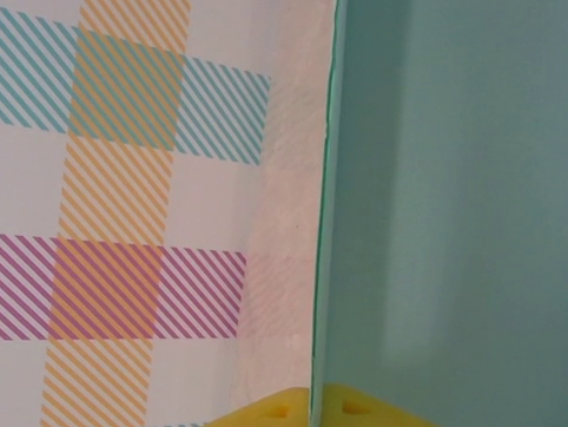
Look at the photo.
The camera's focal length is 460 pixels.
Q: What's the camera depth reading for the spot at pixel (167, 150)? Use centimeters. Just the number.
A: 43.1
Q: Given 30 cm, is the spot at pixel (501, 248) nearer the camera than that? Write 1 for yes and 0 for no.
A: 1
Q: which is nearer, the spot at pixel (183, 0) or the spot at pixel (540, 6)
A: spot at pixel (540, 6)
